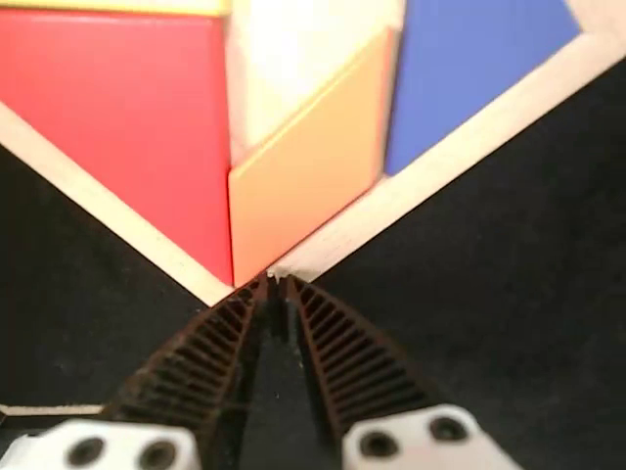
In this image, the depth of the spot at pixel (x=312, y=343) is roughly 99 millimeters.
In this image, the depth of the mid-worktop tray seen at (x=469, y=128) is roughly 105 millimeters.
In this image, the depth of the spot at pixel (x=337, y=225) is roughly 120 millimeters.
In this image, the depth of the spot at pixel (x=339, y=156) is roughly 110 millimeters.
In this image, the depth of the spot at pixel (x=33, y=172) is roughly 119 millimeters.
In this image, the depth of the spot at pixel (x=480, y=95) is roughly 102 millimeters.
